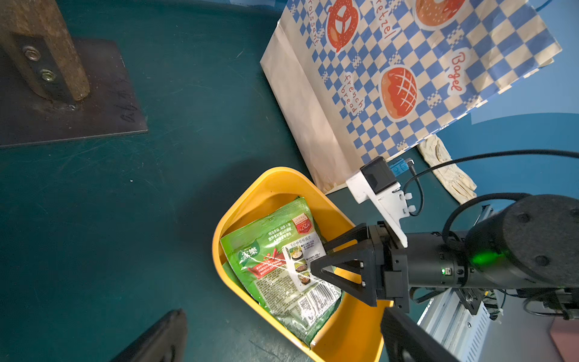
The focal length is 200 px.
[request] gripper to the cream checkered paper bag at (377, 69): go left or go right?
[reply] right
[request] In the wrist camera image, what side-to-side and up-down translation aligns the tool tip with the metal base plate at (57, 121) in centimeters? A rough figure will do. Just the number. Use signs: + is left and down.
[reply] [+26, -5]
[request] remaining fingertip advance to the cream checkered paper bag at (377, 69) in centimeters? A rough figure will do. Just the number.
[reply] 22
